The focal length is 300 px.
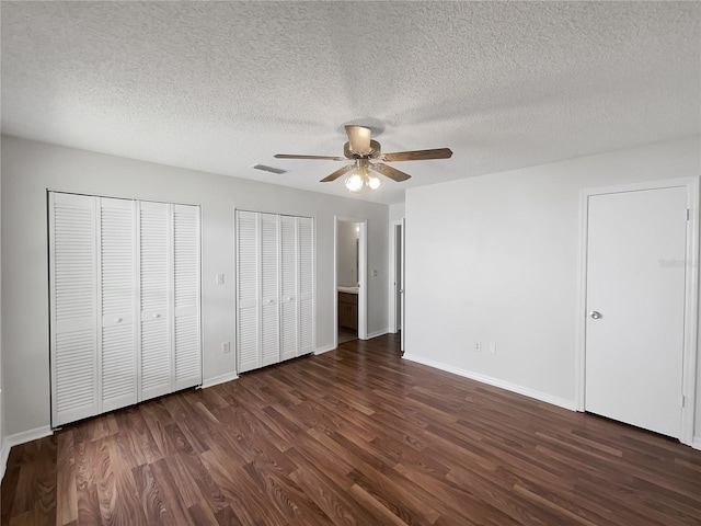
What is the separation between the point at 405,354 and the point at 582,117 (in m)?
3.36

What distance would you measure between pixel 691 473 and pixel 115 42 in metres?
4.18

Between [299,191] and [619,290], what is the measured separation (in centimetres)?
370

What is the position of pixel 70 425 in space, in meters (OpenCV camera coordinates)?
(-2.46, 1.43, 2.61)

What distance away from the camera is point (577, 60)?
1401mm

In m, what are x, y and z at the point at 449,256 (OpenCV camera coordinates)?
(1.28, -0.08, 3.82)

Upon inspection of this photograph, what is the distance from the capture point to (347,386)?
340cm

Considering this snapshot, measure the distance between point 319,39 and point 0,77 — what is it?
1.64 metres

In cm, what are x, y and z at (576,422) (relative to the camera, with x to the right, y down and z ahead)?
(204, 144, 267)

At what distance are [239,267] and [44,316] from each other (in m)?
1.71

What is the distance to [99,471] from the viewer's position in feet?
6.77

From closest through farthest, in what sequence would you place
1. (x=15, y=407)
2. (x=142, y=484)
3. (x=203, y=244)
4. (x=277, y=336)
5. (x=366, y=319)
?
(x=142, y=484), (x=15, y=407), (x=203, y=244), (x=277, y=336), (x=366, y=319)

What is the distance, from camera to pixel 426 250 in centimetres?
407

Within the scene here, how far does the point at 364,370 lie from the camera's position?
3.86 m

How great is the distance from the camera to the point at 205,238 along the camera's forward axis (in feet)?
11.0

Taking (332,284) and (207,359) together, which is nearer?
(207,359)

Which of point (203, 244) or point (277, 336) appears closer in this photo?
point (203, 244)

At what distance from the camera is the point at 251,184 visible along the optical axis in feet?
12.2

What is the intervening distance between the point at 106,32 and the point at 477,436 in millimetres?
3390

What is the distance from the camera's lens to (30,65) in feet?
4.64

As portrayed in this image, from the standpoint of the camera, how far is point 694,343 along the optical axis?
2311mm

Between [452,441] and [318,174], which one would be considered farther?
[318,174]

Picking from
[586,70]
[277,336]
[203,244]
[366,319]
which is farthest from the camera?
[366,319]
